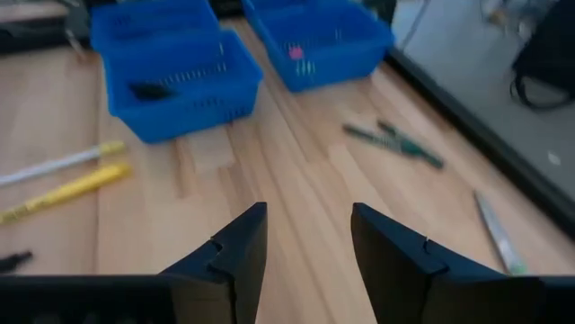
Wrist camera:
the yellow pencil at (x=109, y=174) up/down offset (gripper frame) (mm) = 54 down
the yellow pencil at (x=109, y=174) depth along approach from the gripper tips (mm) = 167
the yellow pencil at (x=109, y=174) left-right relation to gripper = left
